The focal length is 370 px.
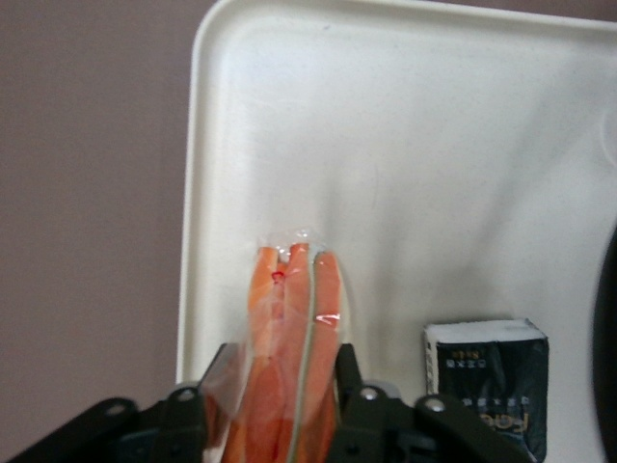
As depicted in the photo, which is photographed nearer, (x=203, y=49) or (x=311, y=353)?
(x=311, y=353)

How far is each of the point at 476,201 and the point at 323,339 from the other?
105 mm

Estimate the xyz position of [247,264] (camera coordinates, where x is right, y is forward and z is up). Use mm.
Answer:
(-35, 198, -17)

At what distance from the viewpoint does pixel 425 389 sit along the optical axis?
20.9 cm

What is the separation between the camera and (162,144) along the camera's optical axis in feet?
0.62

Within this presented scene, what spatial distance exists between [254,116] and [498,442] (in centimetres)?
16.0

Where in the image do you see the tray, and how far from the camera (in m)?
(405,146), 0.183 m

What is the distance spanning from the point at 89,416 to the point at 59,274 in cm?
13.9

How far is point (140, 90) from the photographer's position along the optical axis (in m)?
0.18

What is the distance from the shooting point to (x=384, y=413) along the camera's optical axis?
98 millimetres

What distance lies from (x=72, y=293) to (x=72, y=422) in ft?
0.45

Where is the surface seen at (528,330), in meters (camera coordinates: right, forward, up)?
(0.105, 0.179, -0.048)

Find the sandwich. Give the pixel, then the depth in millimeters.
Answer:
(294, 309), 159 millimeters

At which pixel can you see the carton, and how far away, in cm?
[487, 380], 17.5 cm

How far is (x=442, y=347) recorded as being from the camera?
17.6 centimetres

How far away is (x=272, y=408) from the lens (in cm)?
12.7

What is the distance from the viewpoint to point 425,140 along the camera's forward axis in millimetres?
182

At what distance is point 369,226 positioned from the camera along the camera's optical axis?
191mm

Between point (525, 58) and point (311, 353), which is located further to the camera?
point (525, 58)

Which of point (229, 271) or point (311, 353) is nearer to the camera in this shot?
point (311, 353)
